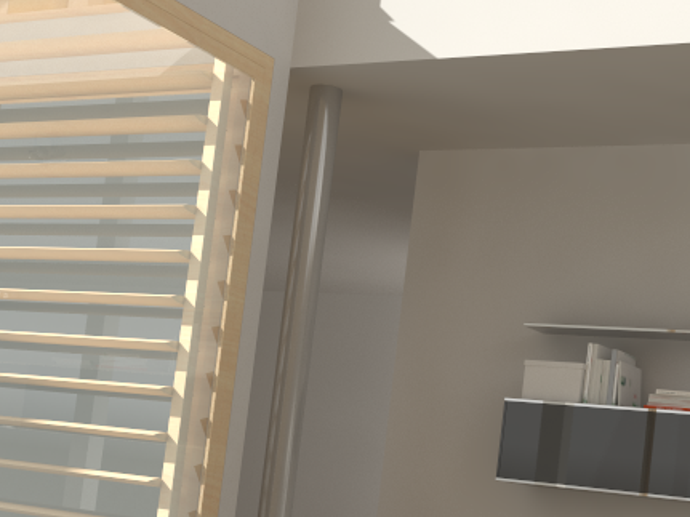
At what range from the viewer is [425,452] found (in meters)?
5.75

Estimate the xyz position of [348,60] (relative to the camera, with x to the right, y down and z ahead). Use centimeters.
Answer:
(1, -68, 498)

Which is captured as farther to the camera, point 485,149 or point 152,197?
point 485,149

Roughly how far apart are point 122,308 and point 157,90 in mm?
689

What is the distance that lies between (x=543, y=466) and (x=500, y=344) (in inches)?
26.5

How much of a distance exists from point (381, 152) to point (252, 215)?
1.38 m

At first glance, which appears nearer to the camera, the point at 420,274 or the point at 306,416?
the point at 420,274

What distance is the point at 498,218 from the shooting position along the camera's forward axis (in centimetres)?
580

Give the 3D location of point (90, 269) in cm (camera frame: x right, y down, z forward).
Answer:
(-75, 3, 420)

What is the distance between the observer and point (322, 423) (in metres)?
10.5

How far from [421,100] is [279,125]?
58cm

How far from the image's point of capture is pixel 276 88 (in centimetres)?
502

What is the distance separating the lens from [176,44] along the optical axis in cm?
454

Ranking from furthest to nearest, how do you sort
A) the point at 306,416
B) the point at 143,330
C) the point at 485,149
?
1. the point at 306,416
2. the point at 485,149
3. the point at 143,330

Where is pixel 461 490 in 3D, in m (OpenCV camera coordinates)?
(0.47, 0.93, 5.63)

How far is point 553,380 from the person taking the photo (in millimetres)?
5234

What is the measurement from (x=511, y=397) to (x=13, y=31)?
101 inches

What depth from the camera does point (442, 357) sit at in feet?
19.0

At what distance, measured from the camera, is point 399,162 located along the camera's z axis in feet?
20.7

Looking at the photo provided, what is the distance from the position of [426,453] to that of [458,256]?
0.82m

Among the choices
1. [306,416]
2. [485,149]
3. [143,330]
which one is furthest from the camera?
[306,416]

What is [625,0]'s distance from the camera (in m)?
4.50
